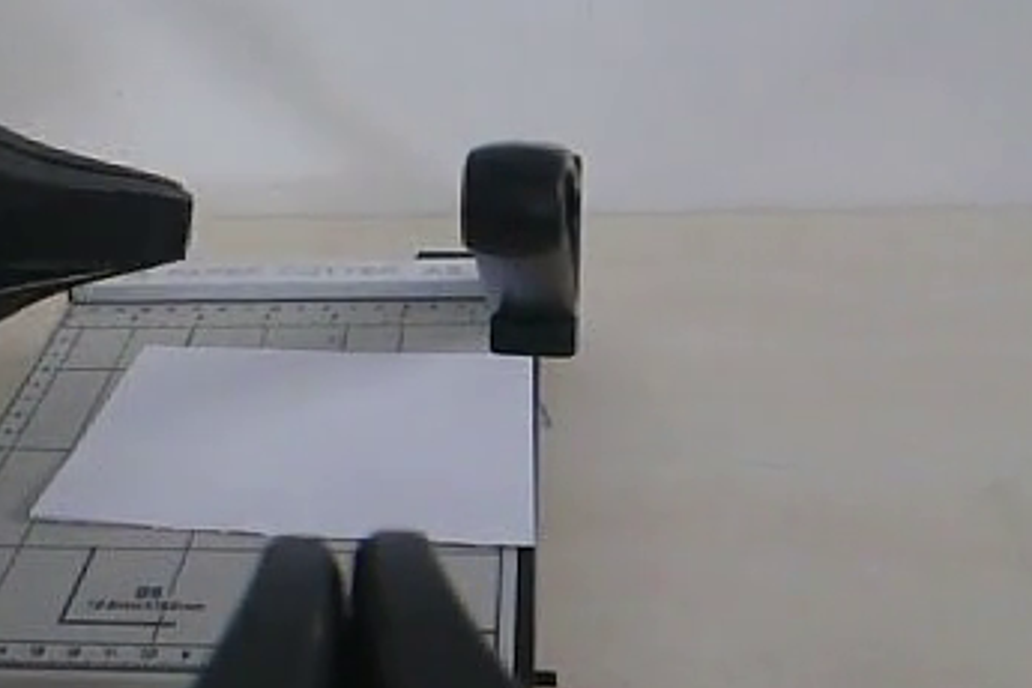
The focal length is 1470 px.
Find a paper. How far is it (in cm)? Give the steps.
Position in the image: (213, 441)
Edge pixels: (84, 438), (532, 450)
Span in pixels = sqrt((532 - 84)**2 + (450 - 438)**2) = 448 px
Real span ~ 14.4 cm
Depth = focal length * real span / span in pixels = 1470 * 14.4 / 448 = 47.2 cm
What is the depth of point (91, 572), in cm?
41.3
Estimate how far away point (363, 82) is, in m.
0.68
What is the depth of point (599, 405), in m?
0.54
